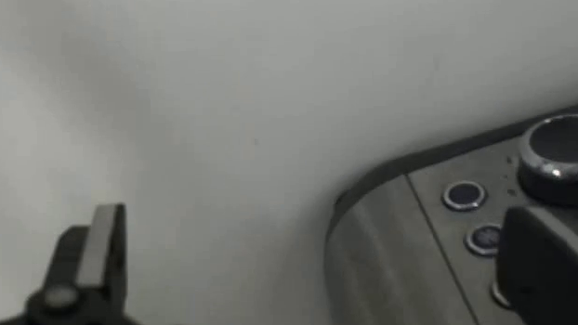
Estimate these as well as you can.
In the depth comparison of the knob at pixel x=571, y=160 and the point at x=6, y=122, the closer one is the knob at pixel x=571, y=160.
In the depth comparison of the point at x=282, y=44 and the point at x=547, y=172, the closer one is the point at x=547, y=172.
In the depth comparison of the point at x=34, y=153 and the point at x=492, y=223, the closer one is the point at x=492, y=223.
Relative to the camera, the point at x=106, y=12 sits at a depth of 8 inches.
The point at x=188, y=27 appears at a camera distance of 8 inches.
